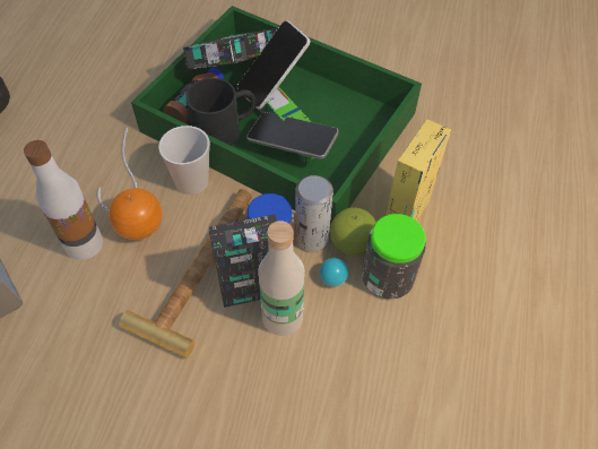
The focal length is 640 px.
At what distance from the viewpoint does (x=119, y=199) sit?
3.167ft

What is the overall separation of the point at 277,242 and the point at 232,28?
0.65 metres

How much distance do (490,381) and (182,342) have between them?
43.1 cm

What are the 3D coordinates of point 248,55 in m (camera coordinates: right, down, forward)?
(-0.087, -0.287, 1.084)

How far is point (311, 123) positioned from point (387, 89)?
0.17 m

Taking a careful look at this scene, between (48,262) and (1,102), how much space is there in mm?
357

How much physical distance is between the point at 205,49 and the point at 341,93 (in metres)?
0.28

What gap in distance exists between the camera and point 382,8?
1.33 m

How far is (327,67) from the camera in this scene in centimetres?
118.8

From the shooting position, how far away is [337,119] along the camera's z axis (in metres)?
1.15

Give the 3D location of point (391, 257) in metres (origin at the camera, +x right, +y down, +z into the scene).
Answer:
(0.125, 0.044, 0.860)

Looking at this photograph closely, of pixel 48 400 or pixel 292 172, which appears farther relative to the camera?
pixel 292 172

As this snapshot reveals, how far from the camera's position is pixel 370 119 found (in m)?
1.16

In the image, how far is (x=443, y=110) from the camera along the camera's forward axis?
1.17 metres

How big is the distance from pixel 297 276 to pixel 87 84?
654 millimetres

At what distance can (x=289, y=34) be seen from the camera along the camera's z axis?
1.09m

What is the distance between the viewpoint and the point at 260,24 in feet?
3.94

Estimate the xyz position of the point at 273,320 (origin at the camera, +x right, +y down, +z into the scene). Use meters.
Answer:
(-0.036, 0.134, 0.886)

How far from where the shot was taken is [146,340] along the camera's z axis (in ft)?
3.00
